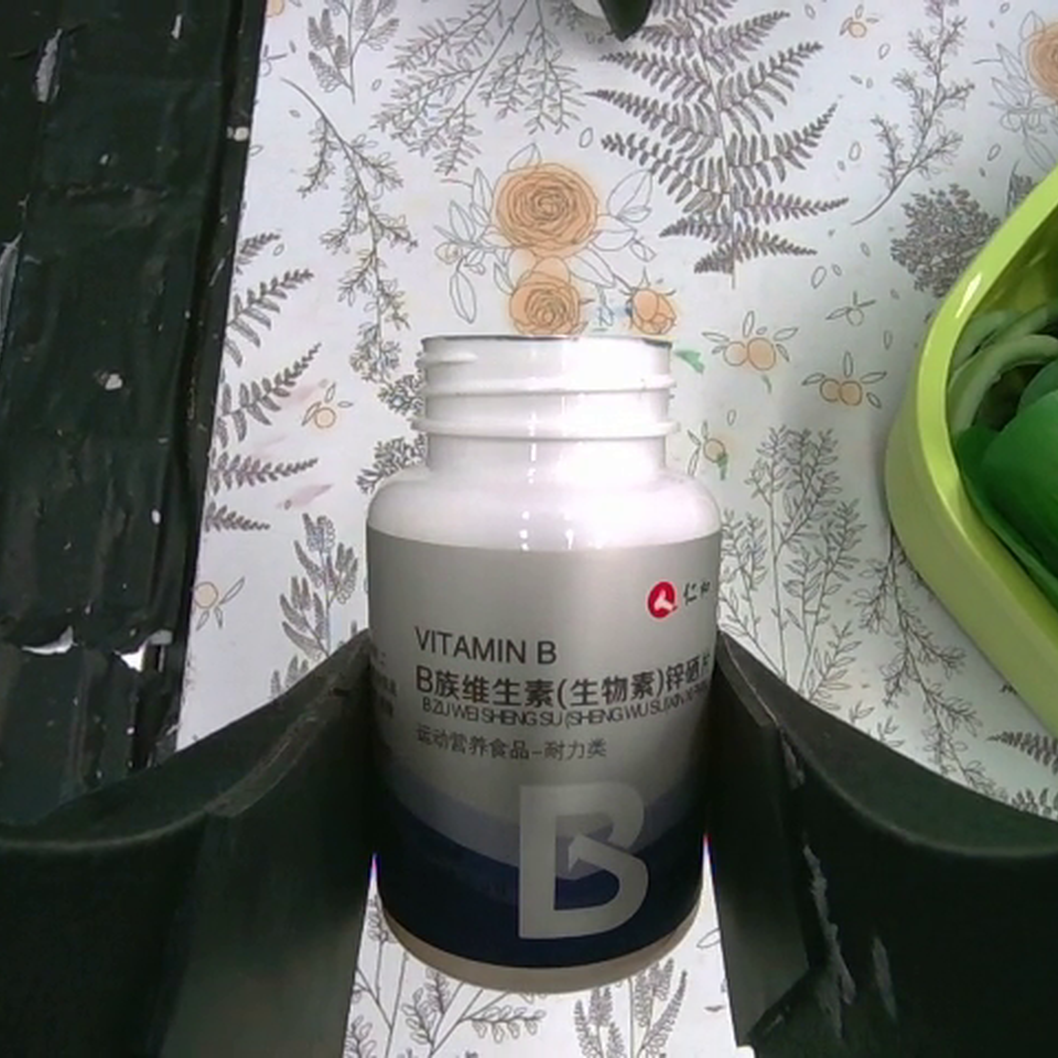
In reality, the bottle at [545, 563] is 4.5 cm wide.
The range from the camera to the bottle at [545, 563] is 10.0 cm.
